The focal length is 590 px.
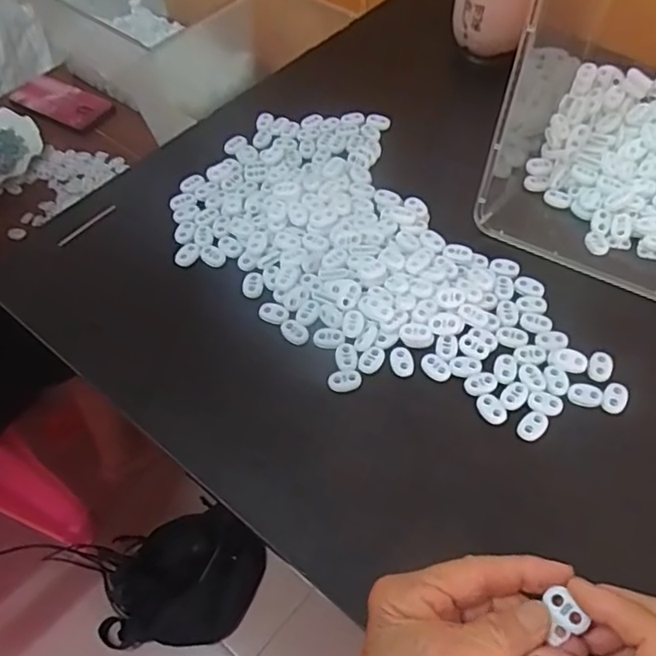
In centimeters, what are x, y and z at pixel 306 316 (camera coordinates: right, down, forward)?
(-1.6, -0.7, 44.0)

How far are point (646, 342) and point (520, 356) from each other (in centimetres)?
9.6

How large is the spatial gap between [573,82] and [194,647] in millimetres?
1024

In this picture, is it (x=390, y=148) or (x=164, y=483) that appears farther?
(x=164, y=483)

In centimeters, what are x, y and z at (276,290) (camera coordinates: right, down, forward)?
(-3.9, -2.7, 45.2)

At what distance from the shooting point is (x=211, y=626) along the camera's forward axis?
3.303 ft

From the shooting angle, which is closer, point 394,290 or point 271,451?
point 271,451

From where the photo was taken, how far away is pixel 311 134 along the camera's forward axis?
1.847ft

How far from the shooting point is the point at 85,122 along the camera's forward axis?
3.096 ft

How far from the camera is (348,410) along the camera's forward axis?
0.400m

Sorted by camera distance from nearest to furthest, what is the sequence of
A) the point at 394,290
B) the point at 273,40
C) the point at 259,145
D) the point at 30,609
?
1. the point at 394,290
2. the point at 259,145
3. the point at 273,40
4. the point at 30,609

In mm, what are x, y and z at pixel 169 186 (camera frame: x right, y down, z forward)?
(-136, -120, 524)

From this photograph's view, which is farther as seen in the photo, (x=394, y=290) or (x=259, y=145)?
(x=259, y=145)

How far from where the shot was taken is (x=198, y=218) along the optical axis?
0.504 metres

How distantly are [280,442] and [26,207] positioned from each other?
0.661m

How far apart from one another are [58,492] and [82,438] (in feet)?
0.358

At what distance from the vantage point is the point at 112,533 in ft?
3.844

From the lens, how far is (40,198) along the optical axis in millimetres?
866

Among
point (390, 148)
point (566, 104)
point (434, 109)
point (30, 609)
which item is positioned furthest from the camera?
point (30, 609)

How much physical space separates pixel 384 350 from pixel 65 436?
78.6cm

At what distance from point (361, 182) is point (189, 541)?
2.578 feet

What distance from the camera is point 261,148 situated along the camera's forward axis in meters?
0.554

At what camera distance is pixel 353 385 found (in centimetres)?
40.5
